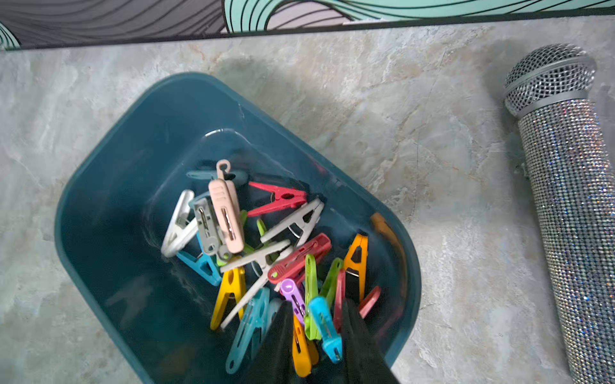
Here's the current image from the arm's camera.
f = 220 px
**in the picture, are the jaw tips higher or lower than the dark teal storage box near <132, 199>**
lower

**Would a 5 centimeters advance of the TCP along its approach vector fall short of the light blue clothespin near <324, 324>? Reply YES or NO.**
NO

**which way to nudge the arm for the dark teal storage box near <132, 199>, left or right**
left

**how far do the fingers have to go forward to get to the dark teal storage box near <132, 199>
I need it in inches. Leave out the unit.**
4.7

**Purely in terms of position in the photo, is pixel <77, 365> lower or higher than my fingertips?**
lower

